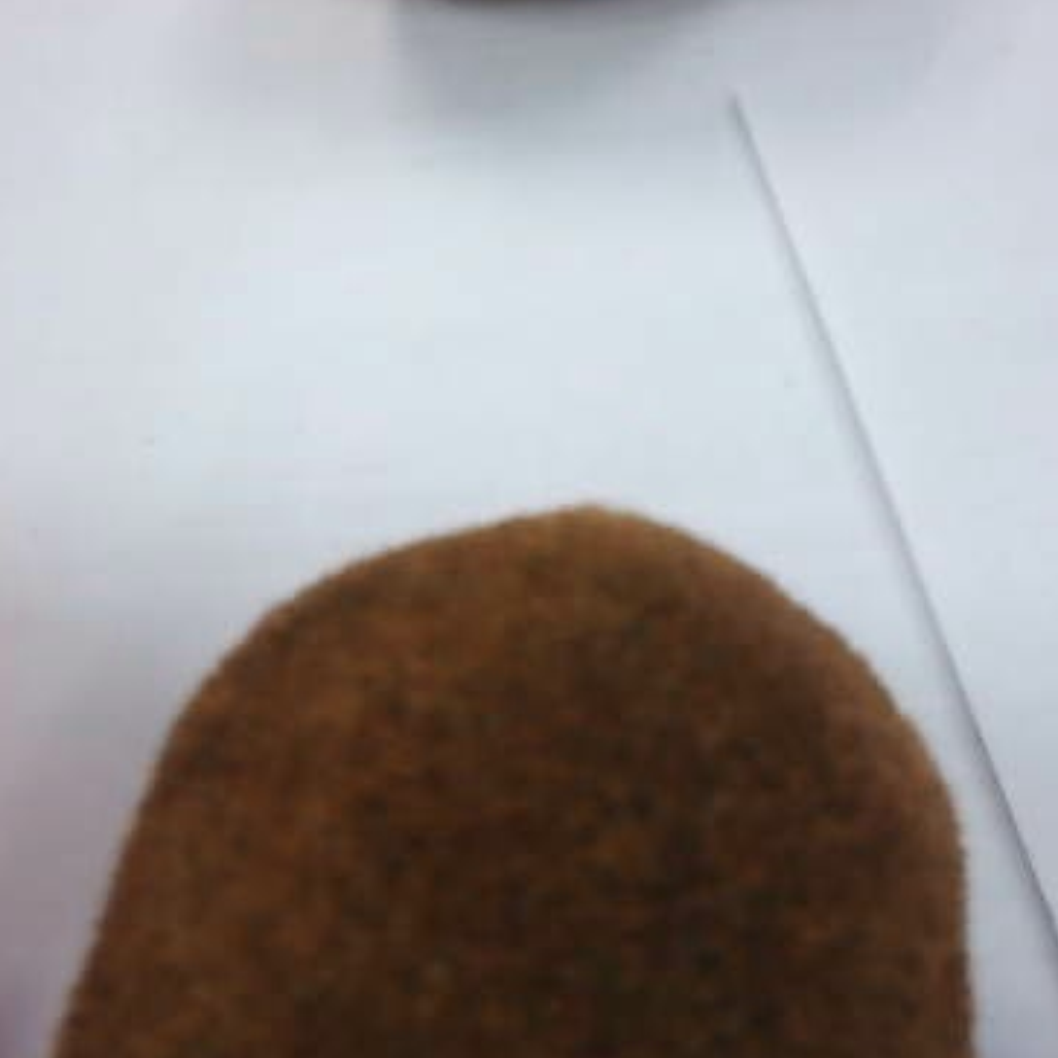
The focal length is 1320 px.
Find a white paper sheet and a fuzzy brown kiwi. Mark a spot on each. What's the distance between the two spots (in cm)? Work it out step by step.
White paper sheet: at (322, 310), depth ≈ 16.5 cm
Fuzzy brown kiwi: at (529, 925), depth ≈ 7.2 cm
Gap across the image ≈ 5.8 cm
Depth gap = 16.5 - 7.2 = 9.3 cm
Distance = √(gap across the image² + depth gap²) = √(5.8² + 9.3²) = 11.0 cm
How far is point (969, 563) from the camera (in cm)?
13.0
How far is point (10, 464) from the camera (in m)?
0.16
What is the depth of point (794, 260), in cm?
15.5
